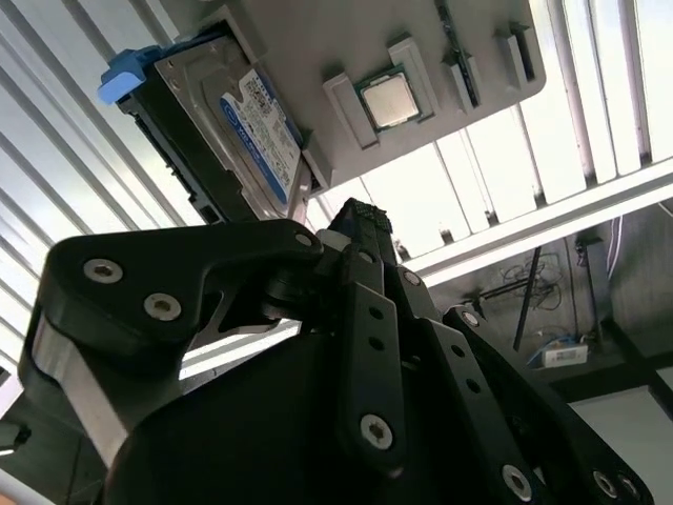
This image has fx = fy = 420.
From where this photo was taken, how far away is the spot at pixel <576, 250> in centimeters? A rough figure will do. 133
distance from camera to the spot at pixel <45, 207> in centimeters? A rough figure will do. 35
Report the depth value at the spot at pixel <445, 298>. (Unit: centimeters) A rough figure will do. 146
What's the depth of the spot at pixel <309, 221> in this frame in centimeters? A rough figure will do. 35
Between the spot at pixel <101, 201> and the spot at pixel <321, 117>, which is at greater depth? spot at pixel <101, 201>
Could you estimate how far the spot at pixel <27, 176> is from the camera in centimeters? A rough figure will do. 34
